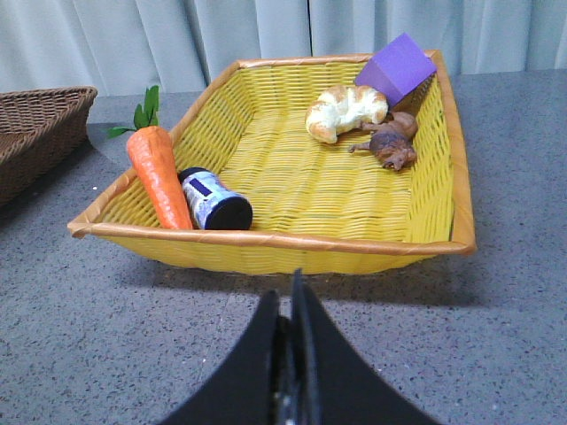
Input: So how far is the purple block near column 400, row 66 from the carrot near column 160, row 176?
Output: about 304 millimeters
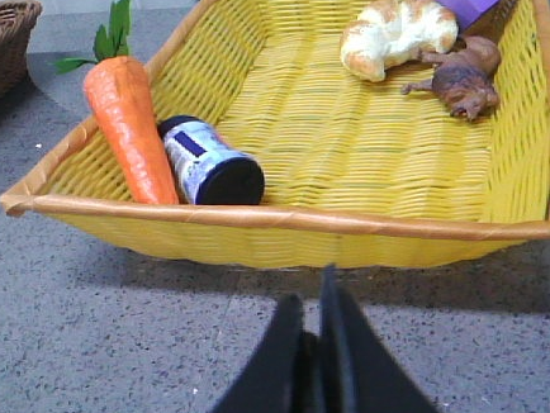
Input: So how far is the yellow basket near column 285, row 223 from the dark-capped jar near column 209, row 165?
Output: about 88 millimeters
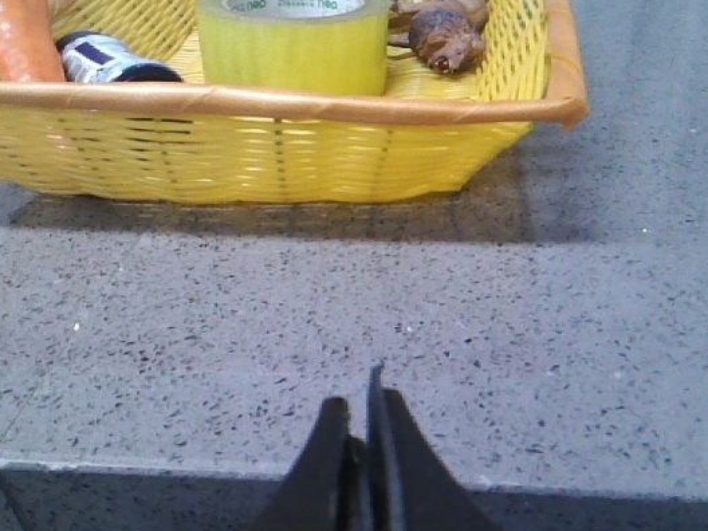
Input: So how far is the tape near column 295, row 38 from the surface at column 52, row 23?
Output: about 154 millimeters
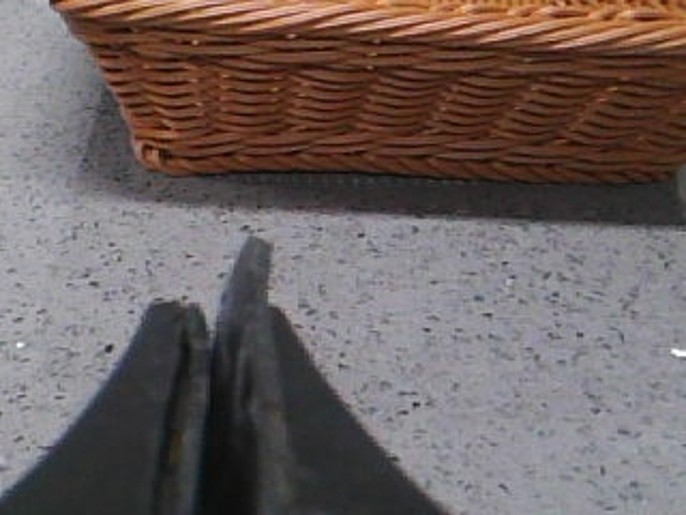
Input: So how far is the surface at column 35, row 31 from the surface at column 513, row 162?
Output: about 211 millimeters
